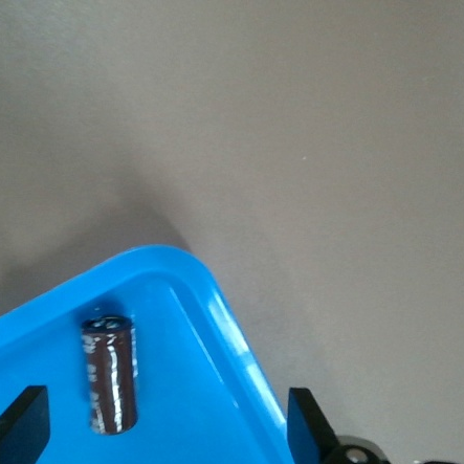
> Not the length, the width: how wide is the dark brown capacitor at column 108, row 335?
Something like 2.5 cm.
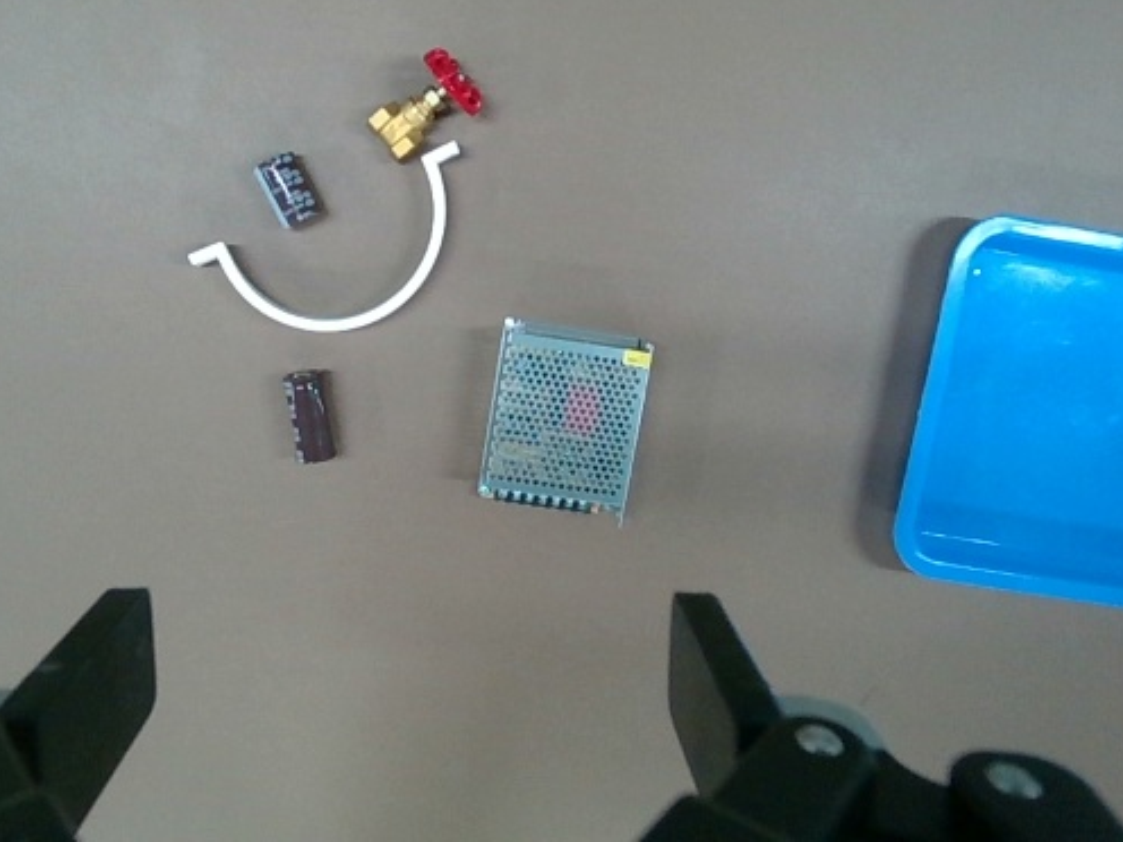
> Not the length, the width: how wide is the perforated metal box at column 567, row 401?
Something like 10.0 cm.
